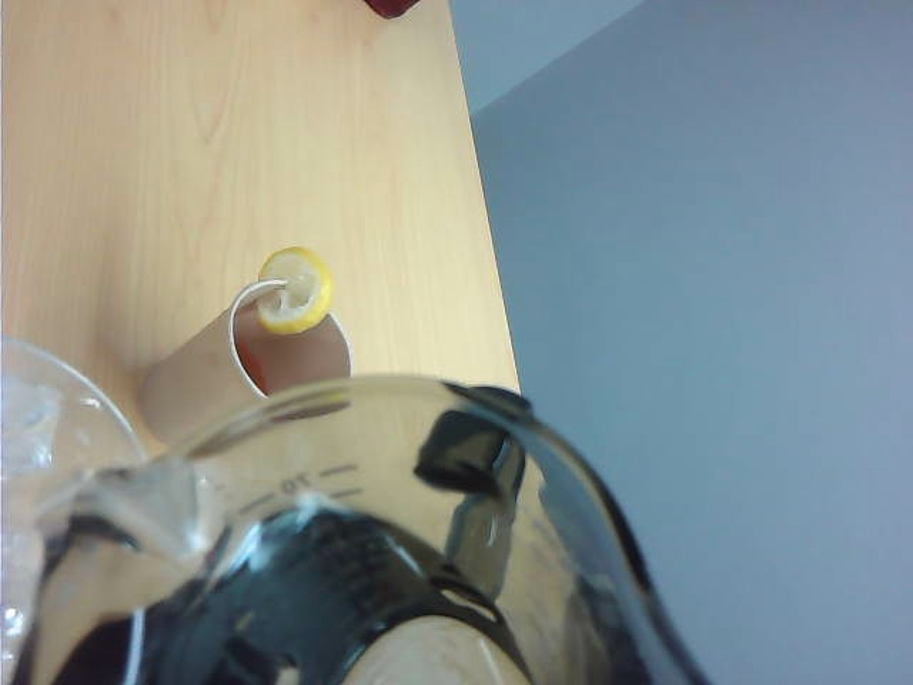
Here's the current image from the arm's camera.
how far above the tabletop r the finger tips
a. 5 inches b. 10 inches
b
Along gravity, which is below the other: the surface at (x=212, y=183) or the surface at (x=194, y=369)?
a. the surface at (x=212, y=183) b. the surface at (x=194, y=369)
a
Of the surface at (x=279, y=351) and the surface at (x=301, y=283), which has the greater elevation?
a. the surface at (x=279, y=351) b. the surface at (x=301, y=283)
b
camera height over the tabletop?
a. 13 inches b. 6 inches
a
